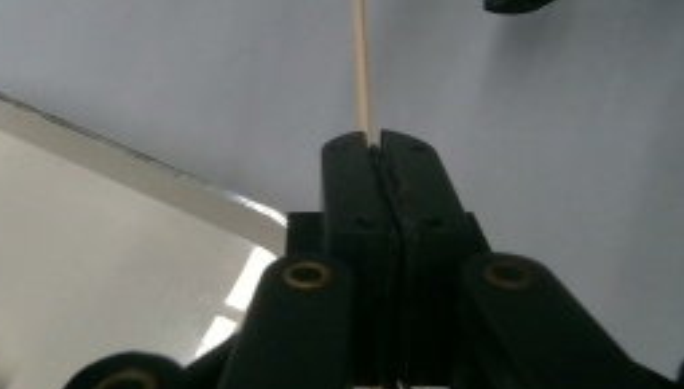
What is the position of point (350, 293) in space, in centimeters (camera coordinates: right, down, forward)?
(0.1, 1.1, 6.9)

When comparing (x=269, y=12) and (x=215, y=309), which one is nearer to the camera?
(x=215, y=309)

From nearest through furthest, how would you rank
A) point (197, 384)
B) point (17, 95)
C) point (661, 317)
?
1. point (197, 384)
2. point (661, 317)
3. point (17, 95)

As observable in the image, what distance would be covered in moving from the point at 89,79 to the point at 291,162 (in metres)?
0.074

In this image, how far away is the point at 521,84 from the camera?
18.0 cm

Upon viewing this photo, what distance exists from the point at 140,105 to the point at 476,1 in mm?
114

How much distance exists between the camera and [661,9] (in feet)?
0.606

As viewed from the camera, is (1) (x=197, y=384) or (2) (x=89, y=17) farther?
(2) (x=89, y=17)

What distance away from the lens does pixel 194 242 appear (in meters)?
0.168

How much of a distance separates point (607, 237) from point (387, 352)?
109 mm

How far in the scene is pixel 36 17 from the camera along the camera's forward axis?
0.627 feet

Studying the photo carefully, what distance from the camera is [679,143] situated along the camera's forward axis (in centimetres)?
17.4

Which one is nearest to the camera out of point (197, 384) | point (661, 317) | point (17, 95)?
point (197, 384)

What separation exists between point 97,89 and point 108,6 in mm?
32

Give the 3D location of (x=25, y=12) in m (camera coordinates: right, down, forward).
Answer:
(-0.111, -0.064, 0.192)

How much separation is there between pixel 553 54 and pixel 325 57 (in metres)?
0.071

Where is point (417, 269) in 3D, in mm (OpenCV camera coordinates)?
(10, 10, 79)

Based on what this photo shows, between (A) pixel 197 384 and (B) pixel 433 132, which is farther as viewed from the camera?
(B) pixel 433 132

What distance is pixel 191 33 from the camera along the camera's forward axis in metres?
0.188

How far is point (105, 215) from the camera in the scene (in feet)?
0.561

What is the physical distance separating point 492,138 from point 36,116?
13.4 centimetres

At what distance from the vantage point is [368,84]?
0.180 metres

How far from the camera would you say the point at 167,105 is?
181mm
